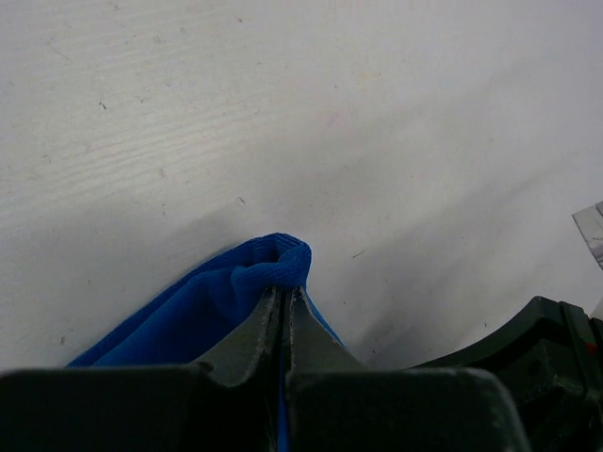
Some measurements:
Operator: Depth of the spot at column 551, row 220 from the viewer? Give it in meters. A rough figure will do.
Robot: 0.33 meters.
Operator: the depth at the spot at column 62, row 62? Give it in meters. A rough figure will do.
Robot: 0.15 meters.
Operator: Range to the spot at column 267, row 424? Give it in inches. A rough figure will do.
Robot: 3 inches.
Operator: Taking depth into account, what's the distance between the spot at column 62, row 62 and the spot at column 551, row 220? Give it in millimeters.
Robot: 378 millimeters.
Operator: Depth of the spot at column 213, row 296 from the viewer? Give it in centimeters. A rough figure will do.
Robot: 17 centimeters.
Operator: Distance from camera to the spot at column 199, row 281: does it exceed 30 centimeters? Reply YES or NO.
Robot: NO.
